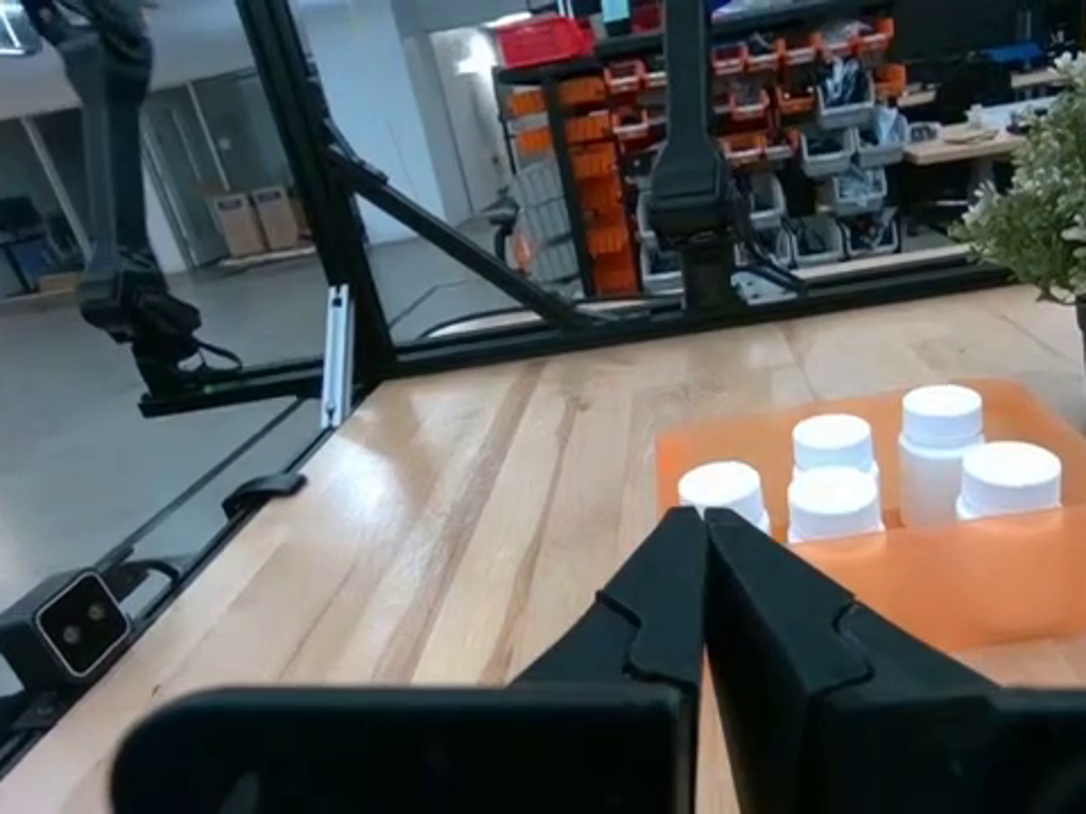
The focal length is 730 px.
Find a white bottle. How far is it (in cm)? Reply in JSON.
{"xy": [835, 509], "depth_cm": 28.2}
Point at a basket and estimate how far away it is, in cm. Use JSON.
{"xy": [996, 579], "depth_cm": 27.5}
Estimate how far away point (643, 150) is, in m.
2.491
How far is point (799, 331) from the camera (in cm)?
69.6
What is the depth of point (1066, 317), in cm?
61.2
